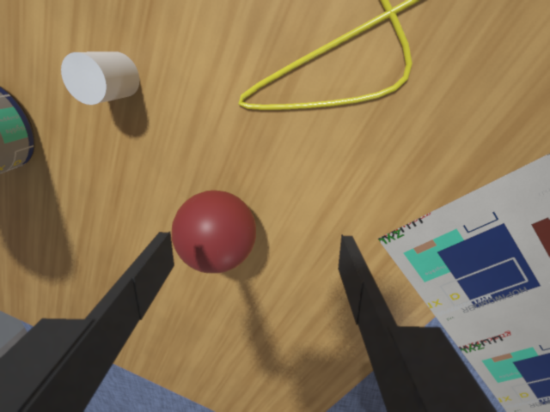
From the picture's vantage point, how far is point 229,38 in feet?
0.555

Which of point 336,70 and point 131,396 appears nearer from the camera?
point 336,70

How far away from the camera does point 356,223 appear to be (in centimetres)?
20.7

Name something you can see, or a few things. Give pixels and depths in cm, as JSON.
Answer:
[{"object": "ball", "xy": [213, 232], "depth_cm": 17.2}, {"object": "cylinder", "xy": [100, 76], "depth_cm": 16.1}]

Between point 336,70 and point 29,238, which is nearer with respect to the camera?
point 336,70

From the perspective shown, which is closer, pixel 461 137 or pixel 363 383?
pixel 461 137

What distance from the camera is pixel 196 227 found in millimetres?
172

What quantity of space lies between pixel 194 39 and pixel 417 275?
21.1 cm

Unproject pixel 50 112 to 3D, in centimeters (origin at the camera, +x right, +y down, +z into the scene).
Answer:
(-15.7, -6.6, 21.1)

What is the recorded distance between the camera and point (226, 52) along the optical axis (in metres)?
0.173

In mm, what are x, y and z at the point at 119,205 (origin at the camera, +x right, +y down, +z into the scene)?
(-122, 0, 238)

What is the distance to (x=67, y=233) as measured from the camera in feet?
0.862

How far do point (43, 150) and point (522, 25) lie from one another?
12.04 inches

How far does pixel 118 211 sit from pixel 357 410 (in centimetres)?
29.4

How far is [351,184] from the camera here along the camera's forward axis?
7.66 inches

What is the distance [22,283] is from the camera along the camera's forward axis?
0.308m

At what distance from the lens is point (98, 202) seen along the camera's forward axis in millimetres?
240

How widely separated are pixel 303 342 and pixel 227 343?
0.247 feet
